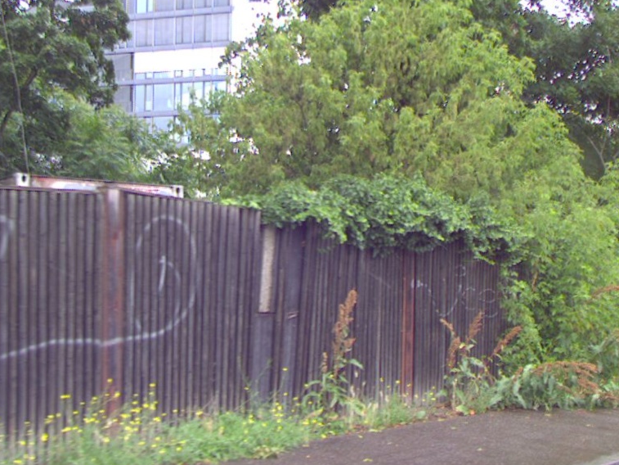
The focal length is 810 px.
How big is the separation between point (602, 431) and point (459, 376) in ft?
6.34

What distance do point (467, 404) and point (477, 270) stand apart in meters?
1.70

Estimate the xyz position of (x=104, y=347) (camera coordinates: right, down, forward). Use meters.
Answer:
(-1.60, 0.86, 6.16)

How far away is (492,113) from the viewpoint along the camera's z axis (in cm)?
1216

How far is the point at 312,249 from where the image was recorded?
25.8 ft

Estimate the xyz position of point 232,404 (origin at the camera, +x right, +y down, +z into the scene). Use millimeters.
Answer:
(-692, 1478, 7170)

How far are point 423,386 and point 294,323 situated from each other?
2.33 metres

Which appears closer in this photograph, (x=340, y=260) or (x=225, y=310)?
(x=225, y=310)

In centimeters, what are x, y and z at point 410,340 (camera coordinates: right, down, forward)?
(113, 118, 928)

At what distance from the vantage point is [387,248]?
880 centimetres

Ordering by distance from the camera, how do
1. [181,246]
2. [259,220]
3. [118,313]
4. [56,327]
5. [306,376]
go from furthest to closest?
1. [306,376]
2. [259,220]
3. [181,246]
4. [118,313]
5. [56,327]

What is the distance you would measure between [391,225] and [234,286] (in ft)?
6.69

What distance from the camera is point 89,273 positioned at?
6.04 metres

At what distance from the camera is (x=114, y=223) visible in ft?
20.6

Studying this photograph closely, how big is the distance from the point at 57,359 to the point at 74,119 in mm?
23985

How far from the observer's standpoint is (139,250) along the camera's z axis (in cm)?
645

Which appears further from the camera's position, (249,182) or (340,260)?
(249,182)

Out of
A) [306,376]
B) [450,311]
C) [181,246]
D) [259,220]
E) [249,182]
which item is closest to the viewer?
[181,246]

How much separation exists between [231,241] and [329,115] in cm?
670

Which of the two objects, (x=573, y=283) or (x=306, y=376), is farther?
(x=573, y=283)

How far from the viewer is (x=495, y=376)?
1061 centimetres

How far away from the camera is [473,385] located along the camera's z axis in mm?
10011

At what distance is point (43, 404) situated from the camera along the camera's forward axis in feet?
18.8
